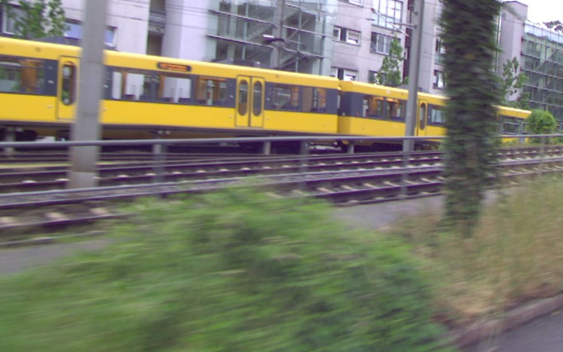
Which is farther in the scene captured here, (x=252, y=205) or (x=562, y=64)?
(x=562, y=64)

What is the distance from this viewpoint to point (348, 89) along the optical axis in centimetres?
2905

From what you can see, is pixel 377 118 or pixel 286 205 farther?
pixel 377 118

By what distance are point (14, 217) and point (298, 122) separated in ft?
62.8

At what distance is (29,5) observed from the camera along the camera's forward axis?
91.8ft

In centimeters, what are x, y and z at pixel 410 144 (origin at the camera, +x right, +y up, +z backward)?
(196, 48, -921)

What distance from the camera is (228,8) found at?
118 ft

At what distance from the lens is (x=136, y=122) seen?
21234 mm

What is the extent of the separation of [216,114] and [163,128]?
3216 mm

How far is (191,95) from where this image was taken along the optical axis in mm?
23257

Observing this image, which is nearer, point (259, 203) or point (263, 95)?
point (259, 203)

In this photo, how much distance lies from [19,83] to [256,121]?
9174 millimetres

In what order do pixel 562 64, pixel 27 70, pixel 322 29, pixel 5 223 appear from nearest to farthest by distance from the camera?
1. pixel 5 223
2. pixel 27 70
3. pixel 322 29
4. pixel 562 64

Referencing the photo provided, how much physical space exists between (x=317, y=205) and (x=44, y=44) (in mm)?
14825

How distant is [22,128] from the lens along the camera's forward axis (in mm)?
19544

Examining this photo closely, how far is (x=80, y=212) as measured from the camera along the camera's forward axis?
29.3ft

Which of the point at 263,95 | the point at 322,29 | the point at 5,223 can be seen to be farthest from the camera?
the point at 322,29

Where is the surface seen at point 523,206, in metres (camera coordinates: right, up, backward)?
(2.61, -0.31, -6.60)

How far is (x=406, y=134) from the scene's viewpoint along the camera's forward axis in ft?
30.0

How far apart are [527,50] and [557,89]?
696 cm

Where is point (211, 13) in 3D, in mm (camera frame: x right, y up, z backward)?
(-3961, 8793, -33410)

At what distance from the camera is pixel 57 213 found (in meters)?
8.69

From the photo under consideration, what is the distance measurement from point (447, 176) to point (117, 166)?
31.6 ft
